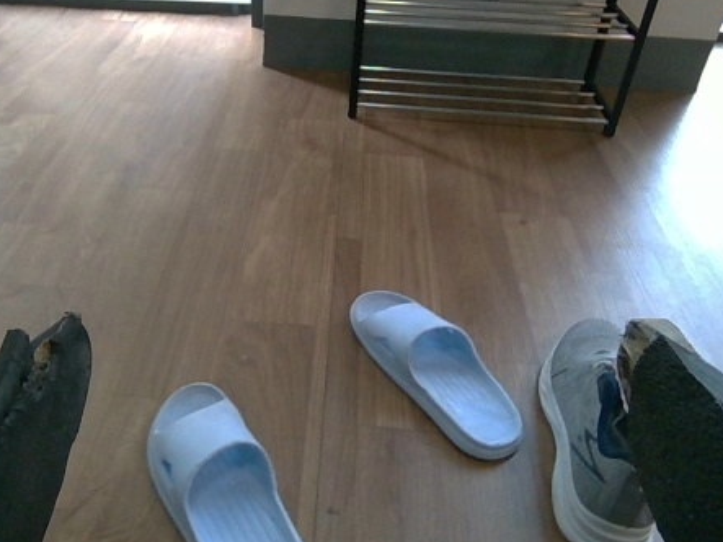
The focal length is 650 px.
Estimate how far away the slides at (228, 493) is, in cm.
56.1
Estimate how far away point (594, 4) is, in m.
1.31
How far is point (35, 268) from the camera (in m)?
0.87
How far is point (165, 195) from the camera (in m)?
1.02
